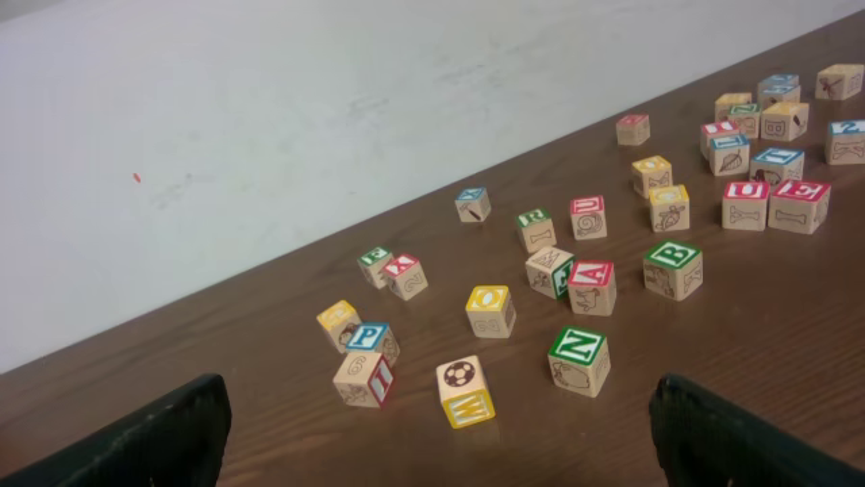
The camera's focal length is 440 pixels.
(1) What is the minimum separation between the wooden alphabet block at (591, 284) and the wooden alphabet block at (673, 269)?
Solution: 0.9 inches
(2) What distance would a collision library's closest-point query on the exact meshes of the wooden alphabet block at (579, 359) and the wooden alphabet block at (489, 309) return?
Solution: 2.2 inches
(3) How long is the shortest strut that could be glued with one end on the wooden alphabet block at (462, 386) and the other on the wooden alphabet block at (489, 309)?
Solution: 1.9 inches
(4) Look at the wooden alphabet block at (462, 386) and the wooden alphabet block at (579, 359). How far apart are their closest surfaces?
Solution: 1.6 inches
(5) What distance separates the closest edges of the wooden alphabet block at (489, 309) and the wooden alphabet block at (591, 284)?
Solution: 1.7 inches
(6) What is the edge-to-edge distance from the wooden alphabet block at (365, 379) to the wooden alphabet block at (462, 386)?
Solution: 2.1 inches
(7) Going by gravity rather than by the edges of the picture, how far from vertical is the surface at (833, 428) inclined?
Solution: 90 deg
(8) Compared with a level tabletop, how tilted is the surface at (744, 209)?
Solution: 89 deg
